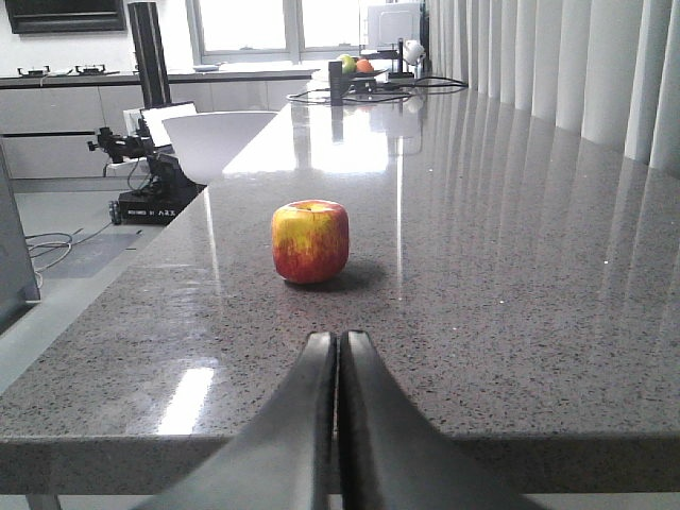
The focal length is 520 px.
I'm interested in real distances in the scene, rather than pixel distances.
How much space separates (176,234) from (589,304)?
414mm

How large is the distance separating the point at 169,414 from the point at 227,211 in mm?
386

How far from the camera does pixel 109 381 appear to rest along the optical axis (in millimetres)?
325

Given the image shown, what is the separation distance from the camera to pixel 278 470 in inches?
2.71

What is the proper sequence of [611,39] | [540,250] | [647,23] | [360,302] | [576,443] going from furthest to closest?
[611,39] → [647,23] → [540,250] → [360,302] → [576,443]

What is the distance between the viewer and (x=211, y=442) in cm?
27.9

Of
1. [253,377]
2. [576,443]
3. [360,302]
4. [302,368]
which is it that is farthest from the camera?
[360,302]

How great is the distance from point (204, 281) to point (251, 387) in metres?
0.164

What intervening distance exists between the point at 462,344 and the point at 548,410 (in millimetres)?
74

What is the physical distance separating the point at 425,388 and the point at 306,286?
16.2 centimetres

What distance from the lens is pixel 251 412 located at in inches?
11.67

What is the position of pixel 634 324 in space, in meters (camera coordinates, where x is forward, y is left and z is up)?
(0.374, -0.210, -0.063)

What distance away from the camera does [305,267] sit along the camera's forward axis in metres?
0.435

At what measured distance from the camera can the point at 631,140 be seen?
844mm

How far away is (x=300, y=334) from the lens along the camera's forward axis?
37.2 centimetres

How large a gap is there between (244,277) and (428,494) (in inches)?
16.15

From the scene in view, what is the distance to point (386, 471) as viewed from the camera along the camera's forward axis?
0.228ft

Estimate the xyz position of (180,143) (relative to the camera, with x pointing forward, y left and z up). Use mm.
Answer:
(2483, 742, 436)

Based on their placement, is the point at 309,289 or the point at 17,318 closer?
the point at 309,289

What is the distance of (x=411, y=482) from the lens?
66 mm

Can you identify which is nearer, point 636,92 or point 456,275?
point 456,275

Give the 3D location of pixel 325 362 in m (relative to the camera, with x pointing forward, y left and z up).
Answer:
(0.104, 0.002, -0.025)

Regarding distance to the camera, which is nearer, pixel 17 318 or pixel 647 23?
pixel 647 23
